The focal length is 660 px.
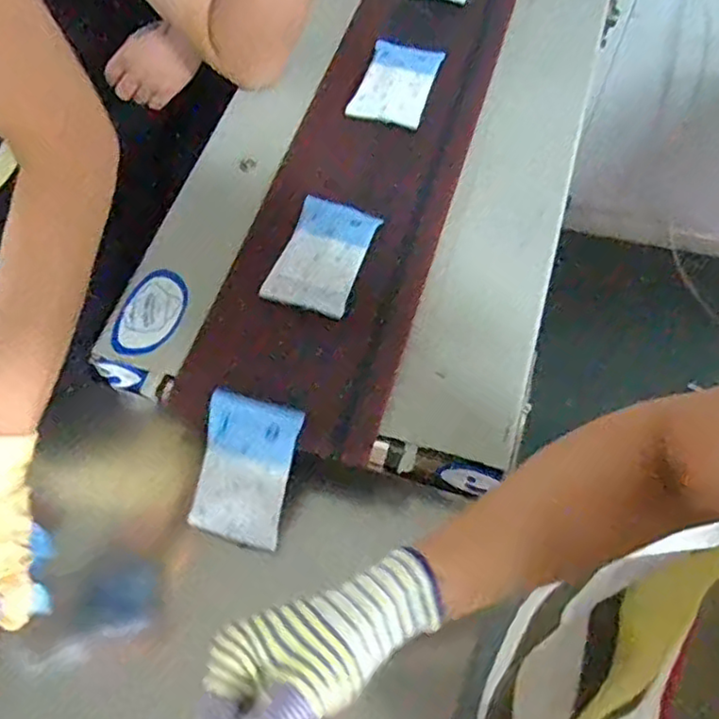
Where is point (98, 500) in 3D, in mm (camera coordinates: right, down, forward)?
(-308, 166, 780)

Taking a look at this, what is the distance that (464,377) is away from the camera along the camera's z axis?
64.0 centimetres

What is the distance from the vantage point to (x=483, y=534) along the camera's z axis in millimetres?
437

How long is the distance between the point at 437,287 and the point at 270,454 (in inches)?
9.26

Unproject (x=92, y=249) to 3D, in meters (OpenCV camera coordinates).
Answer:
(-0.195, -0.080, 0.483)

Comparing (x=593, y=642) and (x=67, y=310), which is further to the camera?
(x=67, y=310)

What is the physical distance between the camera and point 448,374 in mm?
637

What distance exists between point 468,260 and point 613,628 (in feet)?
1.279

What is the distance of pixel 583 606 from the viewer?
412mm

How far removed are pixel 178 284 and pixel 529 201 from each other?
1.224ft

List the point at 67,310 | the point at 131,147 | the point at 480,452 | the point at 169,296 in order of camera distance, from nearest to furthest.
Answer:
1. the point at 67,310
2. the point at 480,452
3. the point at 169,296
4. the point at 131,147

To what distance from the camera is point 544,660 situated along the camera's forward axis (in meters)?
0.415

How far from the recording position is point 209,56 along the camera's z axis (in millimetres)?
763

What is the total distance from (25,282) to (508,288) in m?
0.436

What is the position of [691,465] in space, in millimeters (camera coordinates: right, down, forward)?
(178, 57, 356)

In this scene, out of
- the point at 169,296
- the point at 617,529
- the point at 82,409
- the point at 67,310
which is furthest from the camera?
the point at 82,409

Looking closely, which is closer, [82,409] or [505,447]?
[505,447]

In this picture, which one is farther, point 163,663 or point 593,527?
point 163,663

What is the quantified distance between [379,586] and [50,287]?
0.311 metres

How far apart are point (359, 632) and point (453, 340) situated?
365 mm

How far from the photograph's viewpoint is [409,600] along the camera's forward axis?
355 millimetres

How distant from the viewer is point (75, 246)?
47.6cm

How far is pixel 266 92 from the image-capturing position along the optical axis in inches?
31.75
